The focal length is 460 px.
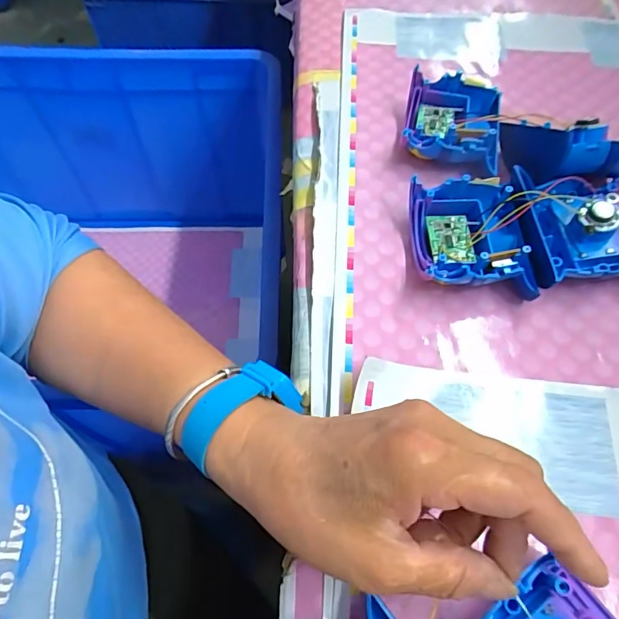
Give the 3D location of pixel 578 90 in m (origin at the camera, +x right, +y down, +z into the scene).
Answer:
(0.249, -0.202, 0.420)

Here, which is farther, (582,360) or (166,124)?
(166,124)

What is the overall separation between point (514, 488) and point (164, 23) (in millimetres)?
1430

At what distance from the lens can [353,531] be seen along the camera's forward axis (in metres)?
0.183

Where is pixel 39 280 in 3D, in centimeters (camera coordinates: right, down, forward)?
(-16.0, -1.7, 27.0)

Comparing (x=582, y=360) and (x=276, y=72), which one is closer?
(x=582, y=360)

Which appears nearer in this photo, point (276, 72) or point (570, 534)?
point (570, 534)

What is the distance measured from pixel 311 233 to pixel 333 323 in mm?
79

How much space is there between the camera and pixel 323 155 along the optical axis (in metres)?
0.378

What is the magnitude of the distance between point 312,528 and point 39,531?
12.0cm

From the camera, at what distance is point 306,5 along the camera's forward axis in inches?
19.05

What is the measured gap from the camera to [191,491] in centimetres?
43.3

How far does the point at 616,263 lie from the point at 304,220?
0.730ft

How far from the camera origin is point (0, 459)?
192 millimetres

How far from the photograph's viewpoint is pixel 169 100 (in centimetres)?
66.9

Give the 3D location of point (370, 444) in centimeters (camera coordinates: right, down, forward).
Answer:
(2.5, 5.5, 18.5)

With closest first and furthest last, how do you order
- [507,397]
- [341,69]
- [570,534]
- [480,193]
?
[570,534], [507,397], [480,193], [341,69]

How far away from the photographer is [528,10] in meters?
0.480

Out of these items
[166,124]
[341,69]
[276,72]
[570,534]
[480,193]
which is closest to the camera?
[570,534]

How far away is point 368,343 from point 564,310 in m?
0.143

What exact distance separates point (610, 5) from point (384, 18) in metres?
0.251

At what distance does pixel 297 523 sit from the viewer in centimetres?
19.0

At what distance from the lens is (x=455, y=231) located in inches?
12.73
